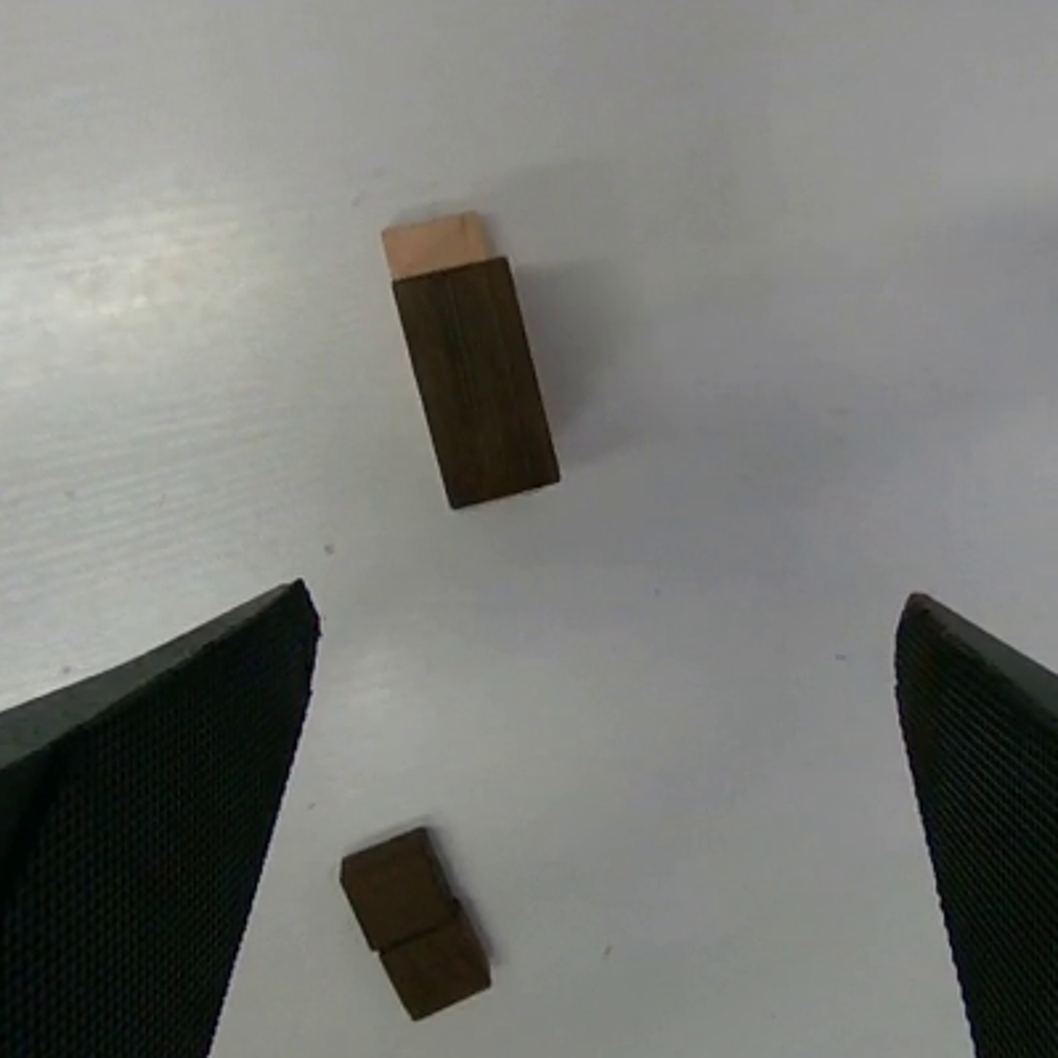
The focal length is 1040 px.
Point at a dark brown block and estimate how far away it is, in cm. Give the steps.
Pixel: (436, 971)
Opposite edges: (395, 988), (480, 945)
Size in the image = √((480 - 395)² + (988 - 945)²) = 95 px
Physical size ≈ 3.2 cm
Distance from the camera = focal length · physical size / size in the image = 1040 · 3.2 / 95 = 35.0 cm
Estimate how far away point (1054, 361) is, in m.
0.385
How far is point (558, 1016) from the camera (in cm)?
38.0
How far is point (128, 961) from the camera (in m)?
0.096
